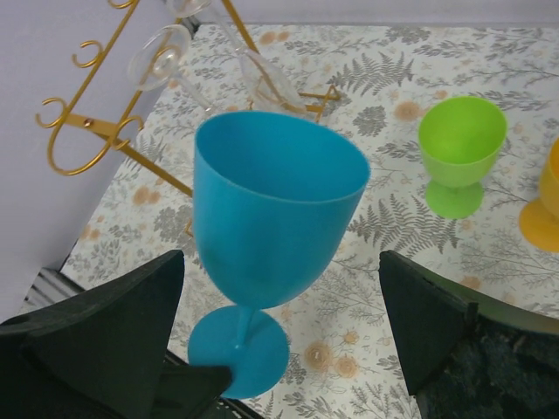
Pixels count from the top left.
Operator: To lose sight of the orange goblet @ x=538, y=222 as quickly as possible by panning, which way should the camera go, right or left?
Robot: Left
Operator: Poking the orange goblet @ x=538, y=222 so it moves toward the image's vertical centre line: right or left side?
Robot: Right
Operator: Adding atmospheric haze in post, where far objects fade toward gray, which of the blue goblet @ x=280, y=181 or the orange goblet @ x=538, y=222 would fade more toward gray?
Robot: The orange goblet
Operator: If you cut the photo vertically between the blue goblet @ x=280, y=181 and the green plastic goblet @ x=463, y=133, would the green plastic goblet @ x=463, y=133 be on the right-hand piece?
Robot: Yes
Operator: If the camera faces along -z, as in OpenGL, which would have the smaller z coordinate, the orange goblet @ x=538, y=222 or the blue goblet @ x=280, y=181?
Robot: The orange goblet
